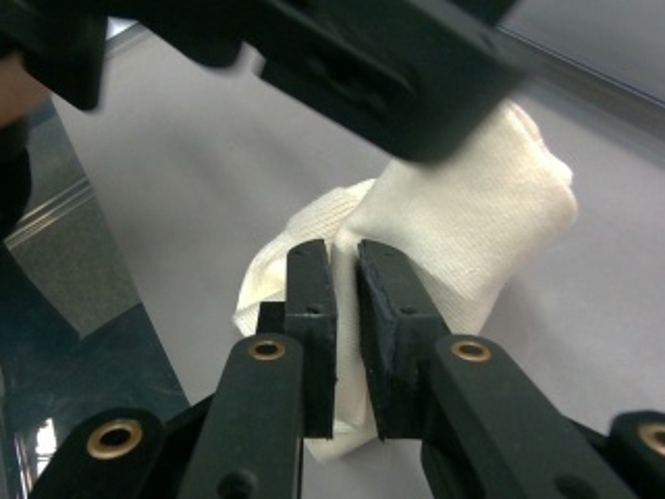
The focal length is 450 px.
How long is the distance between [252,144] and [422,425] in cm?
14.3

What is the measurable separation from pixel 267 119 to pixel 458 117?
135 mm

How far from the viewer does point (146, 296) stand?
0.154 m

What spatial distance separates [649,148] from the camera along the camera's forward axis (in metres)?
0.149

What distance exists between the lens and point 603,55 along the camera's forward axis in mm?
164

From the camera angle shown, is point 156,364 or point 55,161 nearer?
point 156,364

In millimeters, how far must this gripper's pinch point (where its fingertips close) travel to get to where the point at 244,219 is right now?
66

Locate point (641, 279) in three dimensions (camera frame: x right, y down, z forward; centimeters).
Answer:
(8.4, 0.8, 12.8)

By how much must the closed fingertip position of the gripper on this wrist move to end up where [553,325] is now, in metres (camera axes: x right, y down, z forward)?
(0.058, 0.012, 0.012)

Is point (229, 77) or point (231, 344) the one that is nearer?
point (231, 344)

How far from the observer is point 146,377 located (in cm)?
13.7

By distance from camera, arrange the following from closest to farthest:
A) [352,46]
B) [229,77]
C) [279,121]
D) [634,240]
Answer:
[352,46], [634,240], [279,121], [229,77]

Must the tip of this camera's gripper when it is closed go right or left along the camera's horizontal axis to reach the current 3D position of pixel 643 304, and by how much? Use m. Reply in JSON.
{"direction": "right", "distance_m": 0.080}

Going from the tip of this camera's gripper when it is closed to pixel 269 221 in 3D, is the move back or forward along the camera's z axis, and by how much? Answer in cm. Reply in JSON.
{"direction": "forward", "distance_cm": 5.0}

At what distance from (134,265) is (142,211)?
0.026 meters

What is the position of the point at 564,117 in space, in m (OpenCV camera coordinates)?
(0.081, -0.046, 0.163)

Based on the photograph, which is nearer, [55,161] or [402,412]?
[402,412]

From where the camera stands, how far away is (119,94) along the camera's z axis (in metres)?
0.227

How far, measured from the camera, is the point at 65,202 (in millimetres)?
189

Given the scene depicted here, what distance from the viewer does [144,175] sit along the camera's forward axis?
0.621ft

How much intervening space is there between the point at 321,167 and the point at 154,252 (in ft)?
0.231

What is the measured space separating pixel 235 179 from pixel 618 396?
140 mm

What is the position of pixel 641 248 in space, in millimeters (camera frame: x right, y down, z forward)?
(87, 0, 132)

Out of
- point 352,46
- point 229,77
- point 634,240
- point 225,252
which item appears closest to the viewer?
point 352,46

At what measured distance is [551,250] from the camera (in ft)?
0.449

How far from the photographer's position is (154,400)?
5.19 inches

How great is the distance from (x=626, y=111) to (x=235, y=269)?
141mm
